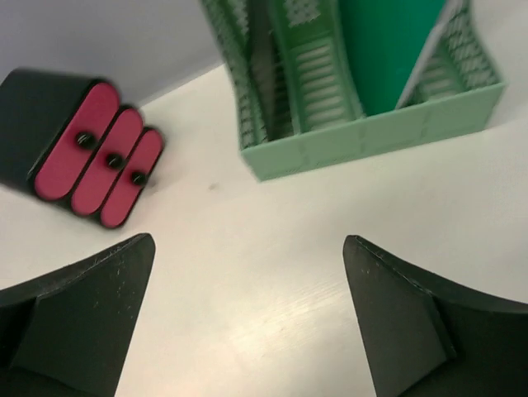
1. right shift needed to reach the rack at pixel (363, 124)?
Yep
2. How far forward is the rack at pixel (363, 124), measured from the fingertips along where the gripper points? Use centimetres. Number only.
26.0
